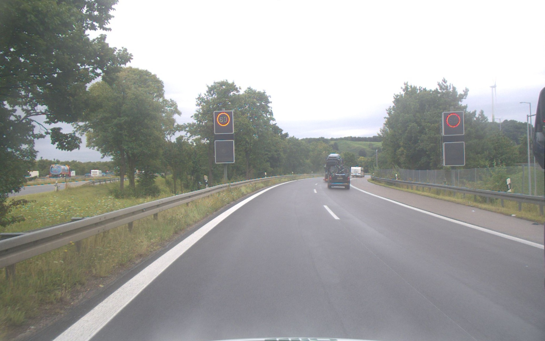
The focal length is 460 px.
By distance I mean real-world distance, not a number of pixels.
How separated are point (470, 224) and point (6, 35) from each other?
517 inches

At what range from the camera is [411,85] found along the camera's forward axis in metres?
63.0

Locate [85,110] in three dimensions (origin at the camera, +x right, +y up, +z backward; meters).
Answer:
(-4.53, 1.30, -10.86)

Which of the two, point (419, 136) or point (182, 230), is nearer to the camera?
point (182, 230)

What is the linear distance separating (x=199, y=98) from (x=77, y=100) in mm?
29214

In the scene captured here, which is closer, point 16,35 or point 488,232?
point 16,35

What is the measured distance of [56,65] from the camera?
9886 mm

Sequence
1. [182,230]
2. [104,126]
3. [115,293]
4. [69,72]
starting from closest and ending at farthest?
[115,293] < [69,72] < [182,230] < [104,126]

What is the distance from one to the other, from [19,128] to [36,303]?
24.0 feet

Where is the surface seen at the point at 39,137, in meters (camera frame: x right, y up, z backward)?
(-6.03, 0.74, -11.63)

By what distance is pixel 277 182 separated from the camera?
5159cm

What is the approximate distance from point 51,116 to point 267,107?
5491 centimetres

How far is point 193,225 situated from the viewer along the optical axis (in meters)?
12.5

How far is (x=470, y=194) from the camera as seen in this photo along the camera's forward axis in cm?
2619

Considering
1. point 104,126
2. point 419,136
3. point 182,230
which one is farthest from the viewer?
point 419,136

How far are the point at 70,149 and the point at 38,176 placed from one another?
6.07ft

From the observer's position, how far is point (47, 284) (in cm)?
558

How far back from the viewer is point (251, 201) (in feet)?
73.5

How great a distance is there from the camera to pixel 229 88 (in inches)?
1463

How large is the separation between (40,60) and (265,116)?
55364 millimetres

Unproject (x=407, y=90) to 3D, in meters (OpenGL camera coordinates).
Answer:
(18.45, 10.36, -64.65)

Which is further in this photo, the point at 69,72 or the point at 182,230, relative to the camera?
the point at 182,230

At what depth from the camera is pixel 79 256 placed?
735 centimetres
